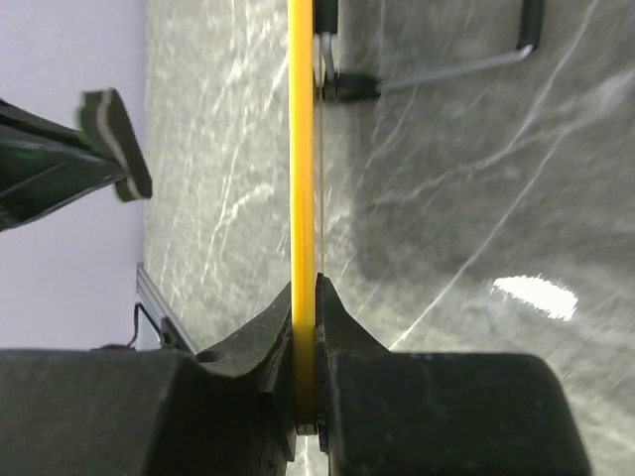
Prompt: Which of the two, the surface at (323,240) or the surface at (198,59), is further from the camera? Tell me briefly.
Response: That would be the surface at (198,59).

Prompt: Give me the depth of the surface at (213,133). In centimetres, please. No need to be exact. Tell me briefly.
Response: Estimated at 50 cm.

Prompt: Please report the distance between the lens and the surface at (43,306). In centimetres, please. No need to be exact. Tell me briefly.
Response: Around 78 cm.

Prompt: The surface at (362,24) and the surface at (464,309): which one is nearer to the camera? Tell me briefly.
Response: The surface at (464,309).

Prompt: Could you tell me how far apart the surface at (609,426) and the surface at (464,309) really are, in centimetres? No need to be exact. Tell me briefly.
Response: Roughly 9 cm.

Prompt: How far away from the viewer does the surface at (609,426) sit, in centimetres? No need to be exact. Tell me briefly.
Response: Roughly 19 cm from the viewpoint.

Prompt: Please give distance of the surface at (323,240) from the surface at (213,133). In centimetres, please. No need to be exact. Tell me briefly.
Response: Close to 25 cm.

